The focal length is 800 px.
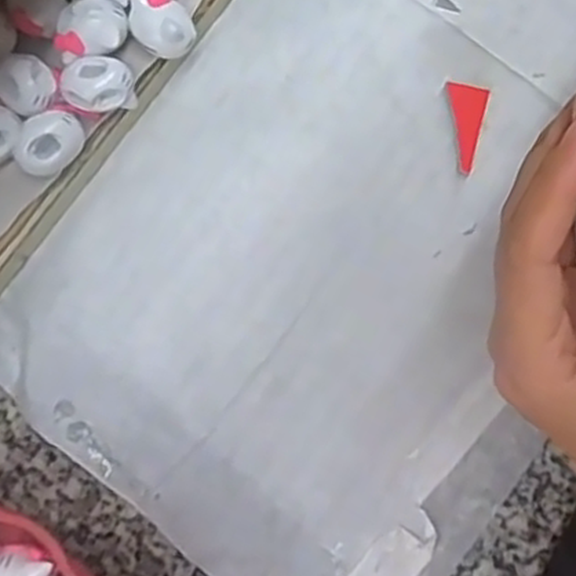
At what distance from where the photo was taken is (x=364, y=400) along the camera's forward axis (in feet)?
0.981

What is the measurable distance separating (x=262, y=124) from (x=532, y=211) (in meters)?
0.138

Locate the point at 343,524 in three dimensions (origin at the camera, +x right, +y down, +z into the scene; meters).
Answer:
(0.021, 0.081, 0.300)

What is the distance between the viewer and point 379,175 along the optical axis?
302mm

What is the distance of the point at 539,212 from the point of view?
201 mm

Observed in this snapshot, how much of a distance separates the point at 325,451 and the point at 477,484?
0.055 metres

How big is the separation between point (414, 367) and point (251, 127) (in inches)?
4.33

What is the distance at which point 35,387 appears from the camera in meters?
0.318

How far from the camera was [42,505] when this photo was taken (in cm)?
32.0

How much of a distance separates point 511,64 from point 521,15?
2.1 cm

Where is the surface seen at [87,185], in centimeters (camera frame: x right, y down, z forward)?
(-7.9, -4.2, 32.1)

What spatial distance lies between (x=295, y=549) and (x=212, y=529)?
1.19 inches

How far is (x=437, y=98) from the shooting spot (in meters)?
0.299

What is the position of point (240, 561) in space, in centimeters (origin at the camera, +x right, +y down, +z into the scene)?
(-1.6, 9.4, 30.5)

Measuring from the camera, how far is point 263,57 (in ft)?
1.020

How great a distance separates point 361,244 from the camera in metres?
0.302

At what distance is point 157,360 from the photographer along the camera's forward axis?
31.2 centimetres
